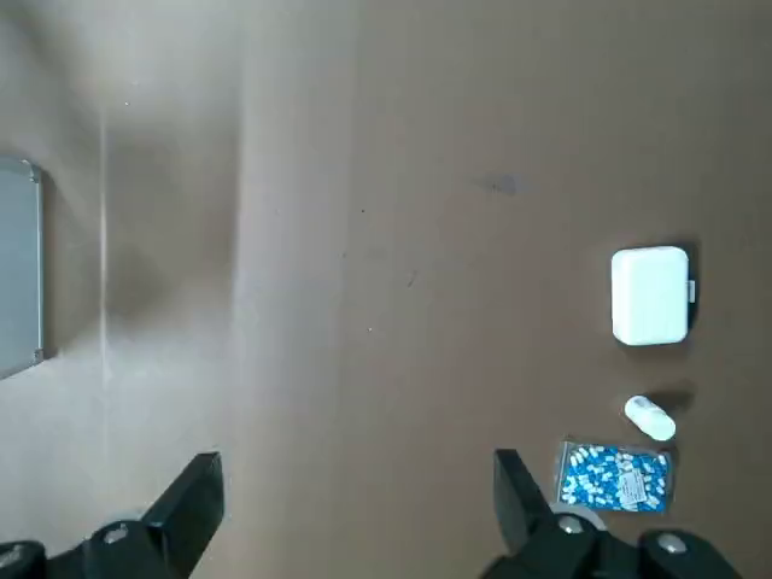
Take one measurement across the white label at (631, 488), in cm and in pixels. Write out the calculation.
Actual size ~ 4.2 cm
Endpoints: (627, 472), (635, 504)
Size in pixels = sqrt((635 - 627)**2 + (504 - 472)**2) = 33 px
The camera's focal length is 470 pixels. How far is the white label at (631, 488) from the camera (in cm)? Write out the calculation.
Distance = focal length * actual size / size in pixels = 470 * 4.2 / 33 = 59.8 cm
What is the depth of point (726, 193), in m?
0.525
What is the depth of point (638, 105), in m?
0.514
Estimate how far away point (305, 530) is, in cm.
61.2
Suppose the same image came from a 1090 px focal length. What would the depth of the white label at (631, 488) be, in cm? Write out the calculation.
Distance = focal length * actual size / size in pixels = 1090 * 4.2 / 33 = 138.7 cm
